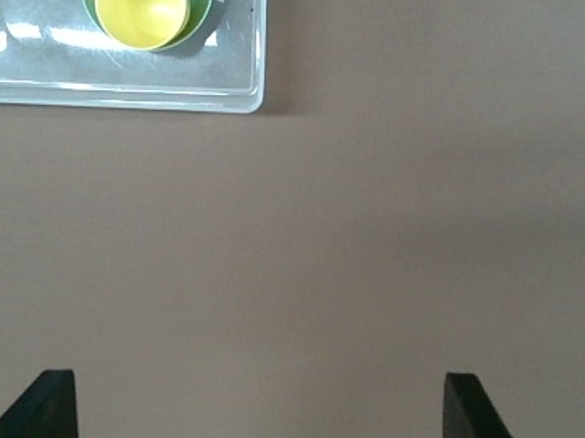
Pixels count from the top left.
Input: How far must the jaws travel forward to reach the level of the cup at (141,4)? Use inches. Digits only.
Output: 15.5
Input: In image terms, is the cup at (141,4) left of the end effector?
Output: yep
